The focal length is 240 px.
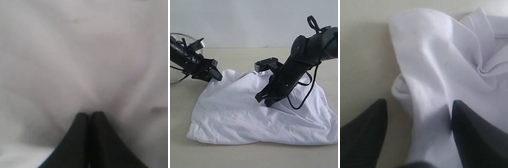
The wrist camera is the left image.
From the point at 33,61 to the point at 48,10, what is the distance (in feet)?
0.086

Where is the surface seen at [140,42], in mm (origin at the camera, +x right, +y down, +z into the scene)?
(26, -19, 111)

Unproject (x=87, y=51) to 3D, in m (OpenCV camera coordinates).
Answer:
(0.002, -0.015, 0.116)

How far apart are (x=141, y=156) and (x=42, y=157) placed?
4.9cm

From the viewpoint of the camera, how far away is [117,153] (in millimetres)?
83

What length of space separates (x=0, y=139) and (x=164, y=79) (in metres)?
0.087

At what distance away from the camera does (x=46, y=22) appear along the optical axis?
11.8cm

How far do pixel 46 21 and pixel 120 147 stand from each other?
2.69 inches

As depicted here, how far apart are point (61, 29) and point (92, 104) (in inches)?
1.54

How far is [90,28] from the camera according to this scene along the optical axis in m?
0.114

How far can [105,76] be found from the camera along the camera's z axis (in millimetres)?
116

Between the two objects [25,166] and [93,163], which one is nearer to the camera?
[93,163]

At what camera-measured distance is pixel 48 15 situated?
117 mm

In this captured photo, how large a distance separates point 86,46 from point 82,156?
0.054 meters

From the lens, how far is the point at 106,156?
0.081 metres

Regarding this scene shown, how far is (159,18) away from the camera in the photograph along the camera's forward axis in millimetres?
109

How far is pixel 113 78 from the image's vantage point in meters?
0.115

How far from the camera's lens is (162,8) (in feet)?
0.354

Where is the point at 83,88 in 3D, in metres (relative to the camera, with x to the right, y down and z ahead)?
(0.000, 0.002, 0.118)
